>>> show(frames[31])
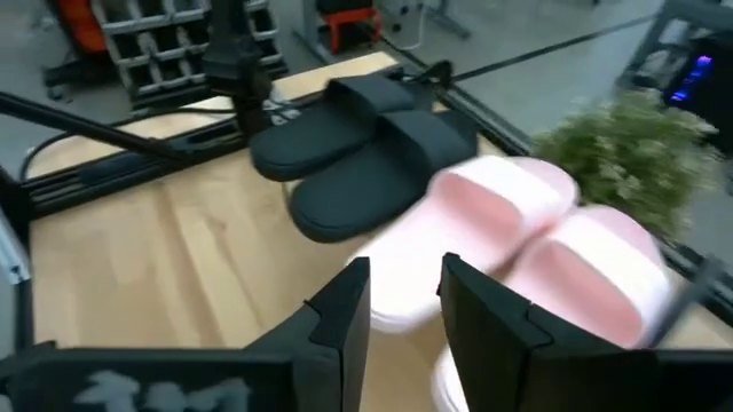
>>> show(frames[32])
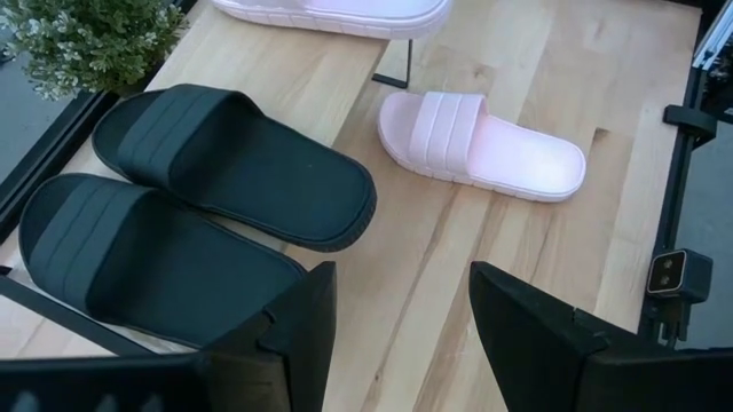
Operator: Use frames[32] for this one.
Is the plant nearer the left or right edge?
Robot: Left.
